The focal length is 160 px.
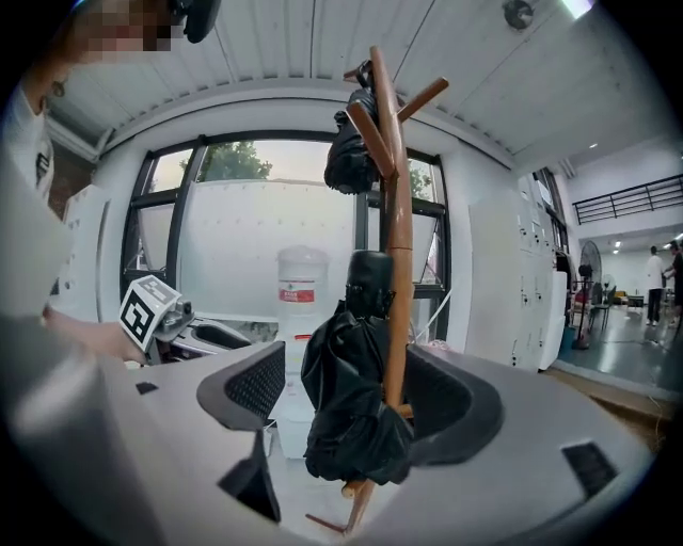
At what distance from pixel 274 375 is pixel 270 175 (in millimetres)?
1635

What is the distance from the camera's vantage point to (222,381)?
0.05 m

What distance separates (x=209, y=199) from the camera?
119.0cm

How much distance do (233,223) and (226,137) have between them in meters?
1.01

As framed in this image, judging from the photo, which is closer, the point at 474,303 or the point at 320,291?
the point at 320,291

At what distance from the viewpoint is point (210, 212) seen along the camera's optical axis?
1191 millimetres

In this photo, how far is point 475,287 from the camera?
3.603ft

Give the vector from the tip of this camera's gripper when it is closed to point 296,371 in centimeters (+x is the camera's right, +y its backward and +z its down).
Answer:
(-19.9, -53.4, 41.2)

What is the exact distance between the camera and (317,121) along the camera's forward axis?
3.879ft

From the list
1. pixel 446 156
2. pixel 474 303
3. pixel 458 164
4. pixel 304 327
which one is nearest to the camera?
pixel 304 327

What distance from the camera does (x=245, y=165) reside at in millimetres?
1255

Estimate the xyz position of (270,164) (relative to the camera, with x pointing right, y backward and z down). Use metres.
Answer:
(-0.668, -1.288, -0.975)

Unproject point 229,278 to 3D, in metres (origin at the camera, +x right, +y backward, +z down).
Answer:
(-0.955, -1.216, 0.087)

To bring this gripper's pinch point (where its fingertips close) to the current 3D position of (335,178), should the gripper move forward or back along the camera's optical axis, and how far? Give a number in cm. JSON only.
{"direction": "forward", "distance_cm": 9.8}

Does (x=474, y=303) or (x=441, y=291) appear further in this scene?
(x=441, y=291)

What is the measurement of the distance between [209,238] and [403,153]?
1620mm

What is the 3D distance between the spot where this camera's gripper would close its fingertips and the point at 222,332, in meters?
0.23

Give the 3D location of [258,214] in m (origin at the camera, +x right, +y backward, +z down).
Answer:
(-0.712, -1.257, -0.462)

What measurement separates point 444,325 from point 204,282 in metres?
2.28

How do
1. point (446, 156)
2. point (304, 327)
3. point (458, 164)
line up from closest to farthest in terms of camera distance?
point (304, 327) → point (458, 164) → point (446, 156)

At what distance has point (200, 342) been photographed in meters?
0.16

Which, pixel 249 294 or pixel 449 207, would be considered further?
pixel 449 207

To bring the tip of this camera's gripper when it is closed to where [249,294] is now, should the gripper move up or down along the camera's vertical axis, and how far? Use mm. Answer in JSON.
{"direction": "down", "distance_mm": 168}

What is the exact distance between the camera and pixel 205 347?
0.505 feet

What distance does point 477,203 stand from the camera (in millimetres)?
1053

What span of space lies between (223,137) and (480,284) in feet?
9.14

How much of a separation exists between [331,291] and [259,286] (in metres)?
0.60
